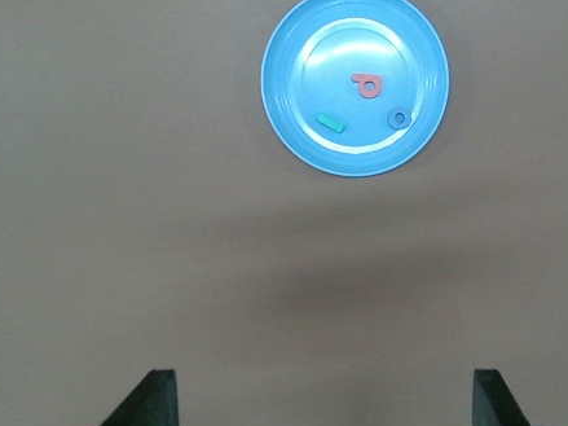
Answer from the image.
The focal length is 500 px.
In its own frame, the gripper should go toward the blue plate at (356,69) by 7 mm to the right and 159 mm up.
